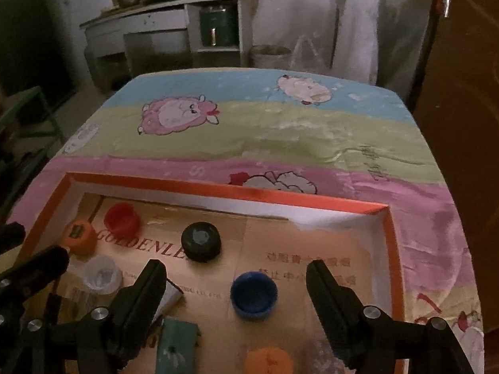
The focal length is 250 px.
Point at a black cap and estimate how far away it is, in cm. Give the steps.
Location: (201, 237)
Edge pixels: (192, 223), (209, 260)
Size in the image = √((209 - 192)² + (260 - 223)²) = 41 px
Physical size ≈ 3.0 cm
Distance = focal length · physical size / size in the image = 250 · 3.0 / 41 = 18.3 cm
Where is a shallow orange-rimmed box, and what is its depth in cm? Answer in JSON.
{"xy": [307, 210], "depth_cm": 18.2}
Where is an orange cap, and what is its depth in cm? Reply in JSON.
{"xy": [267, 367], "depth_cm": 11.6}
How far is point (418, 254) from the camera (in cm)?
16.8
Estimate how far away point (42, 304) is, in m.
0.147
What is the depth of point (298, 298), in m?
0.153
